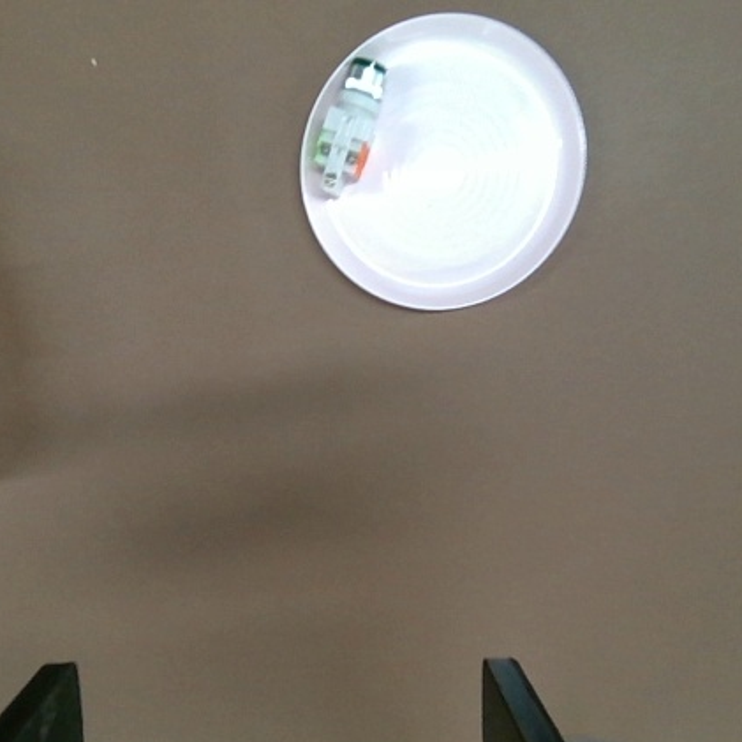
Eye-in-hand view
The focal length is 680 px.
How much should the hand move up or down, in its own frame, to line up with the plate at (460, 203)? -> 6.9 inches up
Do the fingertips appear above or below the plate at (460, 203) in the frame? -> below
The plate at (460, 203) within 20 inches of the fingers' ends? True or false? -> true
